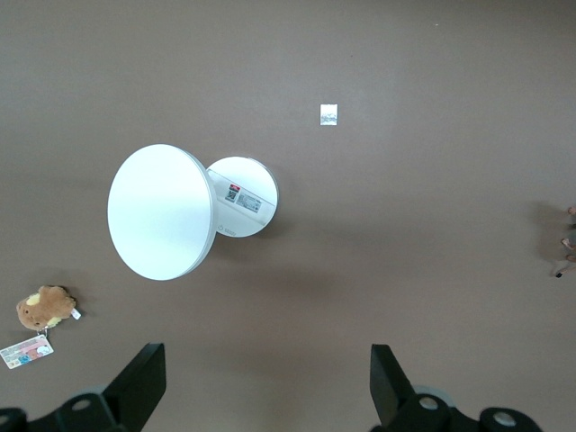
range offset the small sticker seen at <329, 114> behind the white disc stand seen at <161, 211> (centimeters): 22
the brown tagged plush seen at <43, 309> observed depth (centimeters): 55
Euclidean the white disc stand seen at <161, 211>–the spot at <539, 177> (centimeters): 54
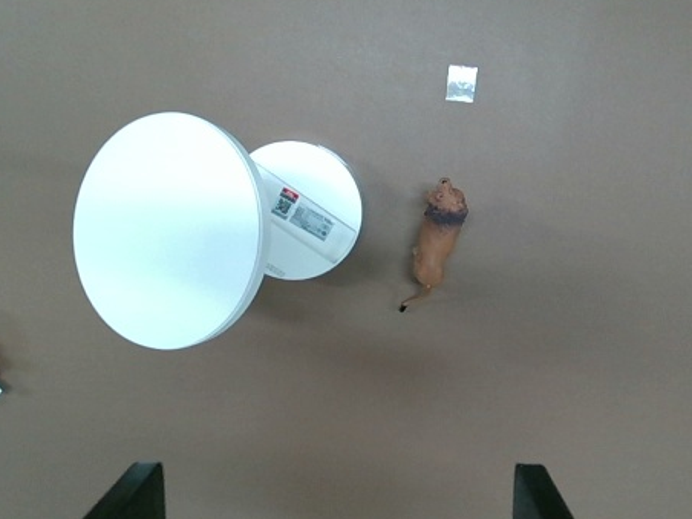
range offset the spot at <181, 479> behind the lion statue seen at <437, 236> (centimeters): 12
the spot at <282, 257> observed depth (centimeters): 50
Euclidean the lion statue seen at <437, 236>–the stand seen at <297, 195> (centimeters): 12
